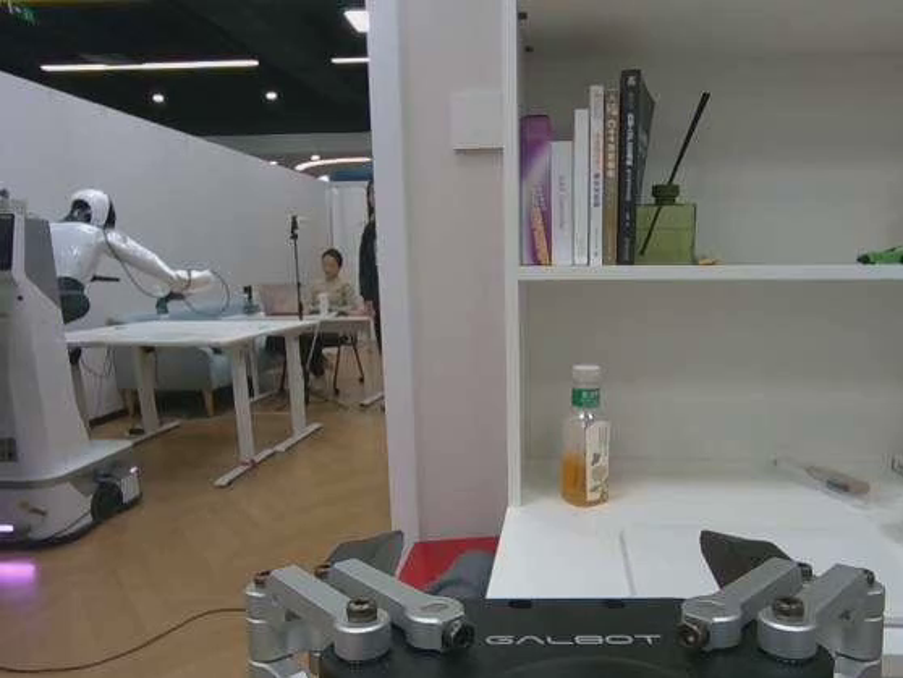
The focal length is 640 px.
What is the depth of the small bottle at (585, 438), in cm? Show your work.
Physical size ≈ 20.3 cm
Opposite edges: (583, 505), (588, 365)
Apparent size = sqrt((588 - 583)^2 + (505 - 365)^2) = 140 px
Depth = focal length * physical size / apparent size = 640 * 20.3 / 140 = 92.8 cm
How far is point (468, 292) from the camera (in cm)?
111.1
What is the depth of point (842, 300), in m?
1.063
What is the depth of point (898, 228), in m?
1.032
